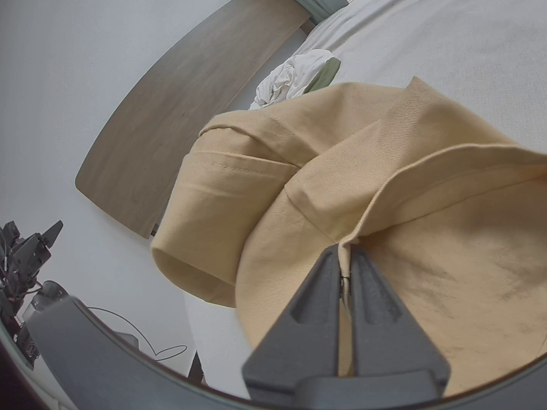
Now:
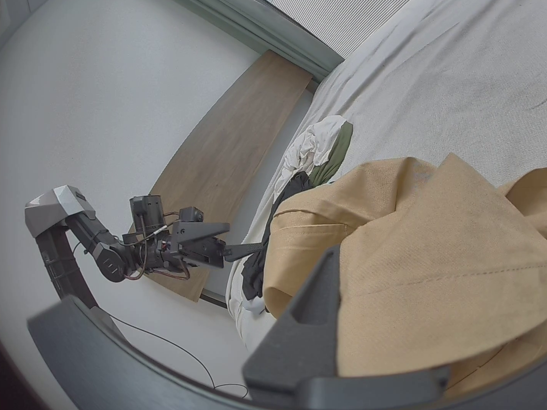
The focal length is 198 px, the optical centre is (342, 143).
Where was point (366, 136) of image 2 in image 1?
[353, 73]
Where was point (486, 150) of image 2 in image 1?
[521, 103]
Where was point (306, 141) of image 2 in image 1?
[283, 72]
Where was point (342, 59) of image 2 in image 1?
[347, 3]
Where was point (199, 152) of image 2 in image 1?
[170, 76]
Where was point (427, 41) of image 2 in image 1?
out of view
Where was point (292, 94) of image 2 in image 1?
[283, 30]
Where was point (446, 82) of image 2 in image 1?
[469, 21]
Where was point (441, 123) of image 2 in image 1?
[457, 63]
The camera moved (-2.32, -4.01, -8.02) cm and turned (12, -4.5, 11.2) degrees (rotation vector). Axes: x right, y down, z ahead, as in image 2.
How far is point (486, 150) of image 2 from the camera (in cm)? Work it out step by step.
Same point in image 1: (521, 103)
Lens distortion: too large to triangulate
Estimated depth ~ 19.0 cm
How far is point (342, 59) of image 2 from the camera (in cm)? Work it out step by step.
Same point in image 1: (347, 3)
Lens distortion: too large to triangulate
Estimated depth ~ 129.0 cm
